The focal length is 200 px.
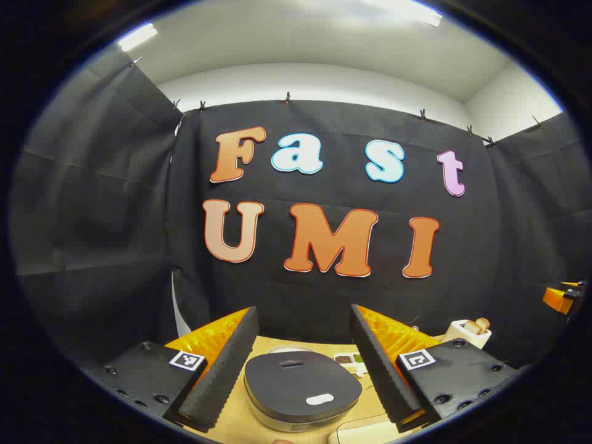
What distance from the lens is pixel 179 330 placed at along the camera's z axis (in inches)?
33.62

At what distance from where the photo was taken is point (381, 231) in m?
0.756

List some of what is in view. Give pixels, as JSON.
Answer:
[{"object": "white holder", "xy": [465, 333]}, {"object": "tabletop", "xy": [232, 419]}, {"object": "pale button", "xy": [319, 399]}]

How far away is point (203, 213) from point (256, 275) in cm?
44.4

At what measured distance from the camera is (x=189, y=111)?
959 mm

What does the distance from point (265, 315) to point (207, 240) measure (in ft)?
1.589

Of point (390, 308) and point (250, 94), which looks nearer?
point (390, 308)

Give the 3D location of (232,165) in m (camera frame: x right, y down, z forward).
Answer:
(-0.308, -0.311, 0.888)

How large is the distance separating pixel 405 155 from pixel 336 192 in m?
0.411

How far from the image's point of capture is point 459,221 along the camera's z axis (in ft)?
2.337

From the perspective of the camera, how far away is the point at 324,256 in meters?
0.766

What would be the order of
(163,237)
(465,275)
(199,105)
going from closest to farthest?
(465,275), (163,237), (199,105)

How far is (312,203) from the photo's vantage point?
2.657ft

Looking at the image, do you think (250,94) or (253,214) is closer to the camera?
(253,214)

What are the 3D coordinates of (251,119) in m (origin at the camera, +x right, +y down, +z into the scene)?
(-0.241, -0.628, 0.911)

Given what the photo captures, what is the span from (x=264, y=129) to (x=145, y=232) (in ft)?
2.705

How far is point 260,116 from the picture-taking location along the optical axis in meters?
0.907

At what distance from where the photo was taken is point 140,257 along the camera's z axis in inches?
26.77
